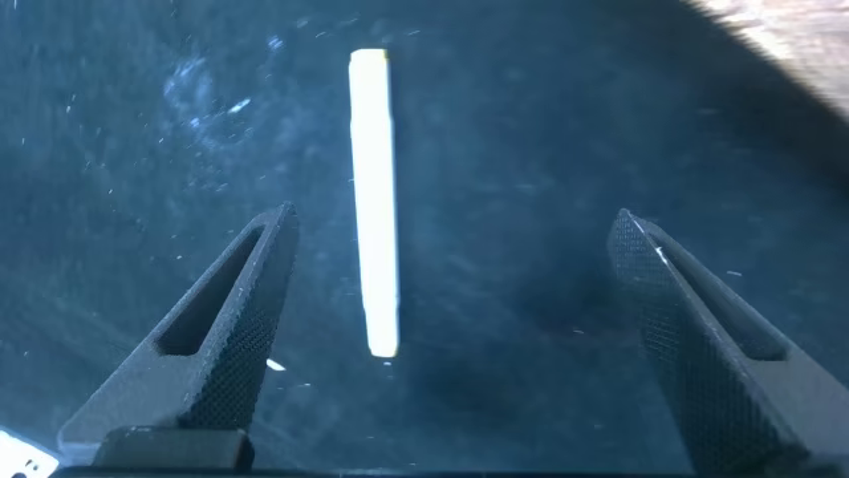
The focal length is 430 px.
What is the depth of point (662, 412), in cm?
23.3
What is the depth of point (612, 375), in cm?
23.0
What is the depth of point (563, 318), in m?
0.222
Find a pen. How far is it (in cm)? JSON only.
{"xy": [374, 198], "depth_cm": 20.5}
